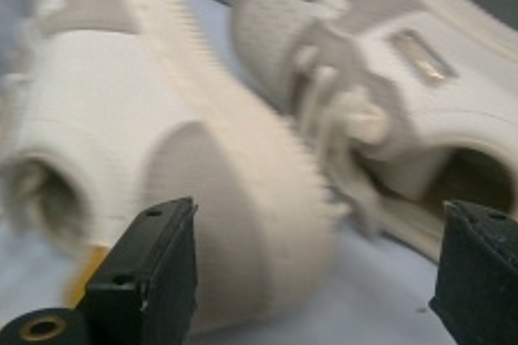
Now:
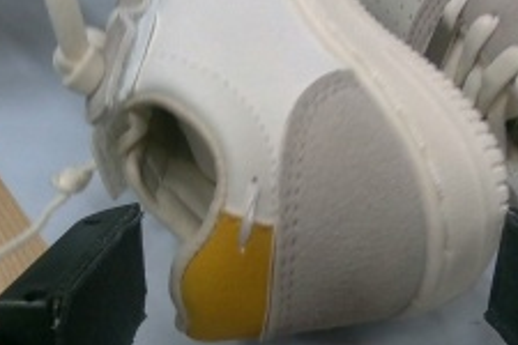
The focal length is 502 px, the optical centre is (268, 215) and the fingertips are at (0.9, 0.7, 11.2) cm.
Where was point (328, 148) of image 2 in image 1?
[179, 186]
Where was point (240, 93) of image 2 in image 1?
[107, 146]
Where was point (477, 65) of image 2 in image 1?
[324, 105]
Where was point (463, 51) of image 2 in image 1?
[314, 94]
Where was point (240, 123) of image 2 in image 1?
[106, 171]
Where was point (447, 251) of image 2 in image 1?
[283, 259]
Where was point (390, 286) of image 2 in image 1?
[241, 291]
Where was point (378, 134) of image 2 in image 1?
[221, 172]
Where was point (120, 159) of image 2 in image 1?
[22, 204]
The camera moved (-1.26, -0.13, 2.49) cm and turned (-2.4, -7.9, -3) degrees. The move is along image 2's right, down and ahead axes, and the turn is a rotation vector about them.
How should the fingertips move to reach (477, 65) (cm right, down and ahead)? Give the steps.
In image 1: (324, 105)
Lens distortion: small
Corrected for the turn = (324, 105) rotated by (2.4, 7.9, 3) degrees = (403, 85)
Shift in x = 403 − 477 = -74 px
Pixels from centre = 403 − 268 = 135 px
Depth = (focal length × move right − pixels from centre × move ahead) ÷ shift = (502 × (-1.26) − 135 × 2.49) ÷ (-74) = (-632.52 − 336.15) ÷ (-74) = -968.67 ÷ (-74) = 13.1 cm
Right of the camera = (x − centre x) × depth ÷ focal length = (477 − 268) × 13.1 ÷ 502 = 5.5 cm
Down from the camera = (y − centre y) × depth ÷ focal length = (65 − 215) × 13.1 ÷ 502 = -3.9 cm
From the fingertips = (right, down, depth) − fingertips = (5.5, -3.9, 13.1) − (0.9, 0.7, 11.2) = (4.6, -4.6, 1.9) cm
Would the fingertips close on that exact spot? no
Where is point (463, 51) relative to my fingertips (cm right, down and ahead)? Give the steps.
In image 1: (314, 94)
Lens distortion: small
Corrected for the turn = (314, 94) rotated by (2.4, 7.9, 3) degrees = (393, 73)
Shift in x = 393 − 463 = -70 px
Pixels from centre = 393 − 268 = 125 px
Depth = (focal length × move right − pixels from centre × move ahead) ÷ shift = (502 × (-1.26) − 125 × 2.49) ÷ (-70) = (-632.52 − 311.25) ÷ (-70) = -943.77 ÷ (-70) = 13.5 cm
Right of the camera = (x − centre x) × depth ÷ focal length = (463 − 268) × 13.5 ÷ 502 = 5.2 cm
Down from the camera = (y − centre y) × depth ÷ focal length = (51 − 215) × 13.5 ÷ 502 = -4.4 cm
From the fingertips = (right, down, depth) − fingertips = (5.2, -4.4, 13.5) − (0.9, 0.7, 11.2) = (4.3, -5.1, 2.3) cm
Would the fingertips close on that exact spot? no
